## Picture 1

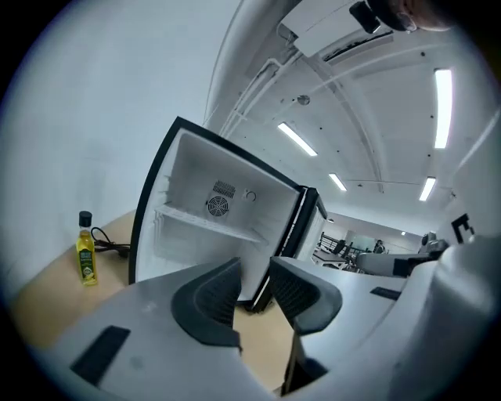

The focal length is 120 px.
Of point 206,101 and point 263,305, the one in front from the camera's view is point 263,305.
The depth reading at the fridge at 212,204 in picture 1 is 440mm.
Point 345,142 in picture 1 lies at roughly 2110mm from the camera.
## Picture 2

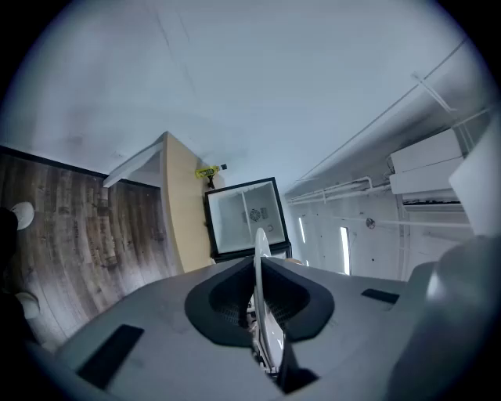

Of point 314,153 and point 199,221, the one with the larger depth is point 314,153.
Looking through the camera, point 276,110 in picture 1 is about 2234mm away.
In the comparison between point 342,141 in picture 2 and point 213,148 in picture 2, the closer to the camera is point 213,148 in picture 2.
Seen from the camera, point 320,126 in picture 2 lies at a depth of 644mm.
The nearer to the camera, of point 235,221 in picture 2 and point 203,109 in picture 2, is point 203,109 in picture 2.
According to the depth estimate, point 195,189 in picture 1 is 411mm from the camera.
